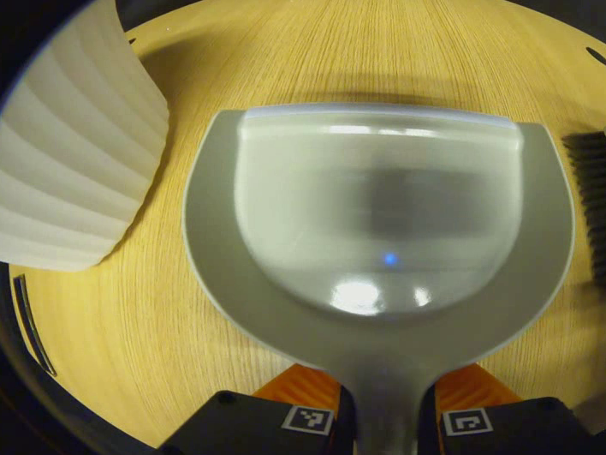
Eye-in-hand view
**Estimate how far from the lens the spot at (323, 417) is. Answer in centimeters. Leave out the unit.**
6.3

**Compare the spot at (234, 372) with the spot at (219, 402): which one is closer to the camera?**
spot at (219, 402)

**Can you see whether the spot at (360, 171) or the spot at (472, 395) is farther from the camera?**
spot at (360, 171)

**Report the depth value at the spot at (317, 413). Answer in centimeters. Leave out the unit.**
6.6

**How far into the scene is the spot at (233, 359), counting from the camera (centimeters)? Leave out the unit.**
14.0

